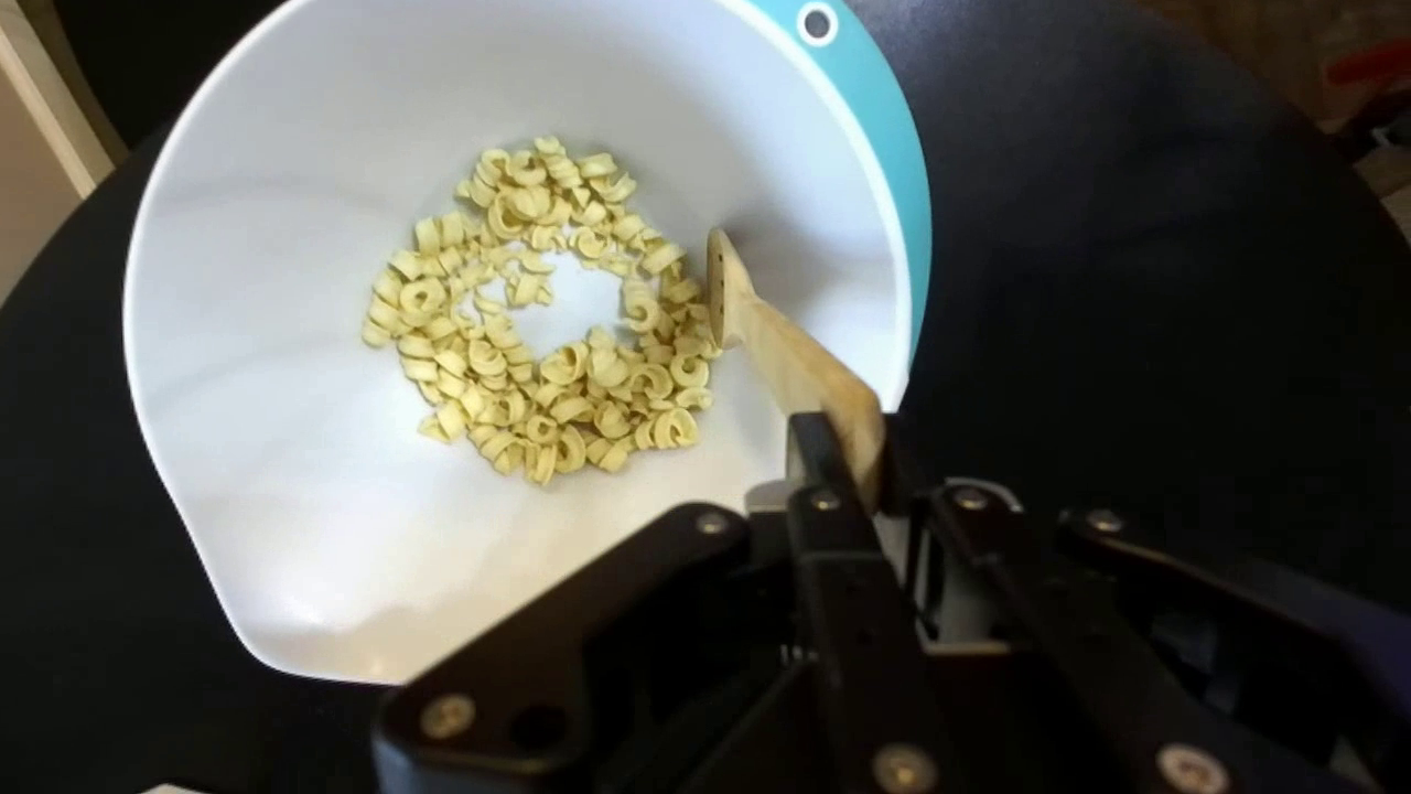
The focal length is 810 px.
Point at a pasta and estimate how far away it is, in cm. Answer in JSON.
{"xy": [556, 415], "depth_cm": 43.5}
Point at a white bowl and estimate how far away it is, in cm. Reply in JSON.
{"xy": [375, 547], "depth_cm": 36.8}
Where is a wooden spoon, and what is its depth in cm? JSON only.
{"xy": [816, 384], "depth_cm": 17.4}
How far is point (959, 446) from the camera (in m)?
0.483
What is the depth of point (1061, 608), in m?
0.095
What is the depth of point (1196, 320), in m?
0.480
